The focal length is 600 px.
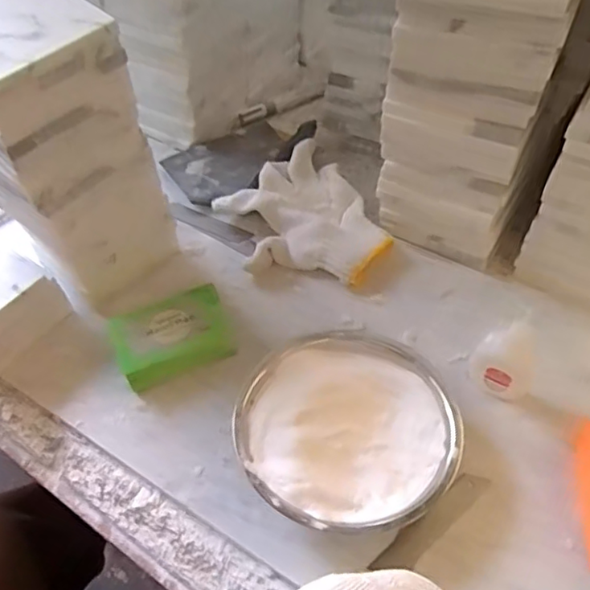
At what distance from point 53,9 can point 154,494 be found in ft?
1.144

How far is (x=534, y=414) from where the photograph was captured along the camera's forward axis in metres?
0.456

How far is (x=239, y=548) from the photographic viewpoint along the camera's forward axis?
40.6 centimetres

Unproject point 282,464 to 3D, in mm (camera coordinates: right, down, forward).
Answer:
(-9, 114, 397)

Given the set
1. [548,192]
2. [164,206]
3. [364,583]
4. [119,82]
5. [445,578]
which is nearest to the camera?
[364,583]

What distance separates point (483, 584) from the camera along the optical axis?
380mm

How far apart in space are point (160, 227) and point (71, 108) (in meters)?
0.142

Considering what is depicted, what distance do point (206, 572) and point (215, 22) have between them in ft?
1.663

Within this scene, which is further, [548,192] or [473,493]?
[548,192]

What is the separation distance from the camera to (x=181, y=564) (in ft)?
1.328

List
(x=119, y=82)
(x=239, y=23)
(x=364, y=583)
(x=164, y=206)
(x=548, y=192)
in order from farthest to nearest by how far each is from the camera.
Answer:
(x=239, y=23), (x=164, y=206), (x=548, y=192), (x=119, y=82), (x=364, y=583)

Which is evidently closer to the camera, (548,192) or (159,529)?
(159,529)

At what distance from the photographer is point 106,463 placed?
1.470 ft

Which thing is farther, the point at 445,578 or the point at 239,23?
the point at 239,23

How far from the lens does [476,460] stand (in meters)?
0.438

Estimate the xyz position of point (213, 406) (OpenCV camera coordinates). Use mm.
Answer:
(-64, 88, 463)

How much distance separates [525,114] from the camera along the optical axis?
1.400 feet

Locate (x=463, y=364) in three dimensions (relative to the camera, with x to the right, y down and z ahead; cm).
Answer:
(13.2, 5.6, 48.5)

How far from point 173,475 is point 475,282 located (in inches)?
11.62

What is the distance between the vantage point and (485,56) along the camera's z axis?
40.7 centimetres

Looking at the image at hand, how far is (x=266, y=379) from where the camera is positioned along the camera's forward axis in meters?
0.438

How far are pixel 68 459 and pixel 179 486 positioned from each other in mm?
99

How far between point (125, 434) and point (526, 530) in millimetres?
296
